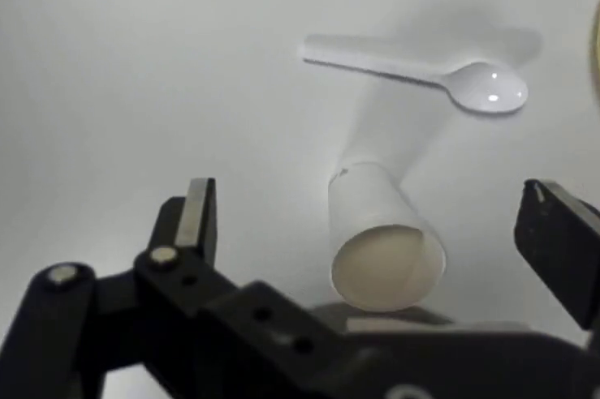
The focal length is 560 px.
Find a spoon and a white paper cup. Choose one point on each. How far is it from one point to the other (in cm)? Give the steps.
Spoon: pixel (485, 85), depth ~ 40.1 cm
White paper cup: pixel (387, 258), depth ~ 39.0 cm
Difference in the image plane ~ 14.2 cm
Depth difference = 40.1 - 39.0 = 1.1 cm
Distance = sqrt(difference in the image plane**2 + depth difference**2) = sqrt(14.2**2 + 1.1**2) = 14.2 cm
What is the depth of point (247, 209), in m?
0.467
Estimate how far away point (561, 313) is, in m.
0.526
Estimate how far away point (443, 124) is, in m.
0.433
